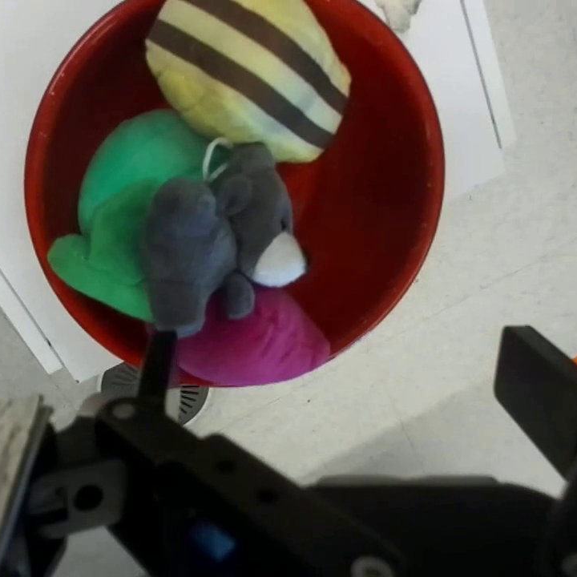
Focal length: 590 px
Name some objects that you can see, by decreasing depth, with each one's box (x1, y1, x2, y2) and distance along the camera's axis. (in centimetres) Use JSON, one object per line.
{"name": "red bowl", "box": [25, 0, 445, 365], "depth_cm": 25.8}
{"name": "magenta plush toy", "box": [178, 287, 330, 386], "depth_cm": 21.9}
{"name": "green plush toy", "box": [47, 110, 208, 322], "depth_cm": 20.9}
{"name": "gray plush toy", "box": [141, 144, 306, 337], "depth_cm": 18.3}
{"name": "yellow striped plush toy", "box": [147, 0, 350, 163], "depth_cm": 16.5}

